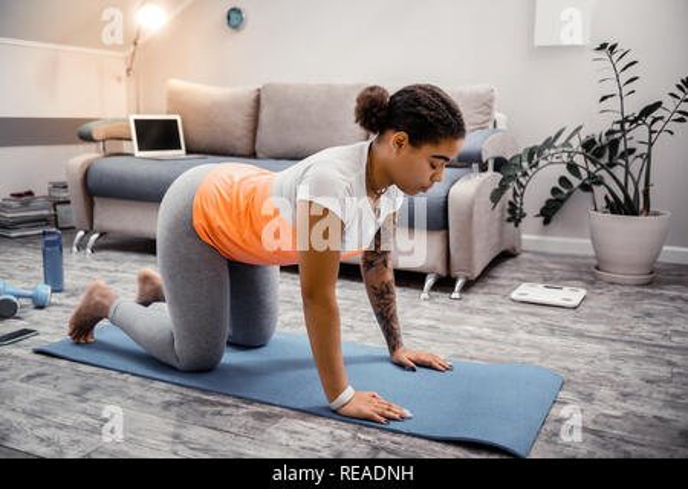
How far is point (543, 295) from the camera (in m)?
2.43
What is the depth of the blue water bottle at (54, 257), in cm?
243.0
